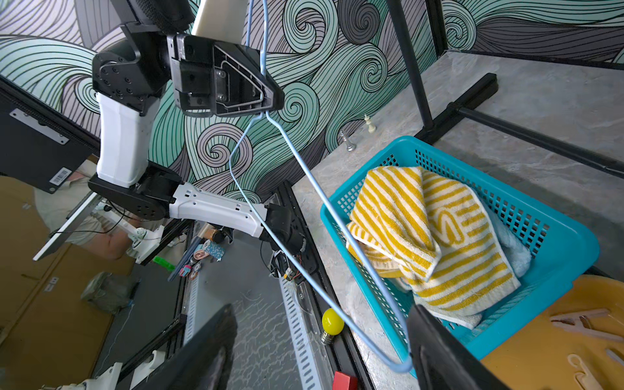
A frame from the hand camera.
Q: Splitting the image down the middle and listing items per half, on which half's list, left or right, does the white clothespin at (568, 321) not appear?
(A) left
(B) right
A: A
Q: Going to the white clothespin and then back again, does the gripper move rightward first, in the camera's view?
(A) yes
(B) no
A: A
